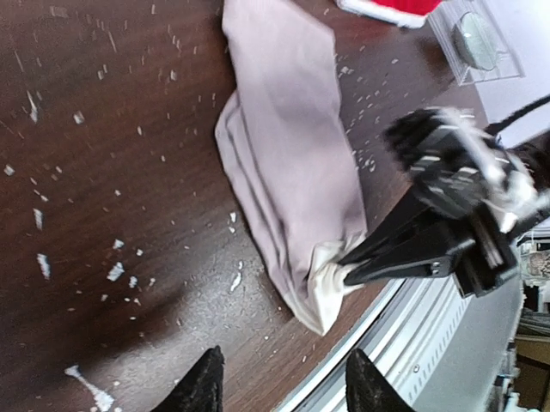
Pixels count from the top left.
| real distance the surface at (155, 270) to the surface at (308, 313) | 9.6cm |
| distance the surface at (349, 196) to the surface at (93, 397) | 20.9cm |
| the surface at (93, 397) distance to camera | 10.7cm |
| the surface at (308, 313) distance from viewpoint | 17.5cm |
| d_depth(the surface at (403, 95), the surface at (155, 270)) | 15.1cm |
| farther one between the surface at (398, 235) and the surface at (349, 196) | the surface at (349, 196) |
